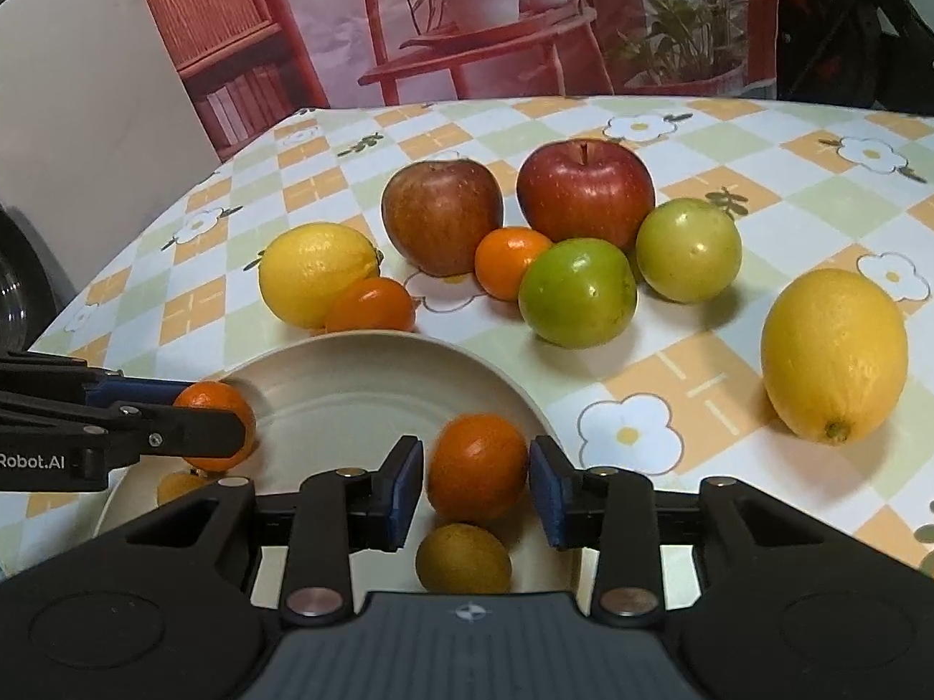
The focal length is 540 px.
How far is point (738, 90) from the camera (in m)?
1.067
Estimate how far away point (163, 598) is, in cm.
5.0
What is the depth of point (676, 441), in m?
0.183
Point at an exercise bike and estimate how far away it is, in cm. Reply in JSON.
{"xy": [838, 54], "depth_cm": 92.1}
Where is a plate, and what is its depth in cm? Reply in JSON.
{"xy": [332, 401], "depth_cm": 23.2}
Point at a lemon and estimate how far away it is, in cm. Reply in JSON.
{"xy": [308, 265], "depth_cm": 25.5}
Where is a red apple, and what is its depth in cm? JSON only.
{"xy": [579, 187], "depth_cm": 23.5}
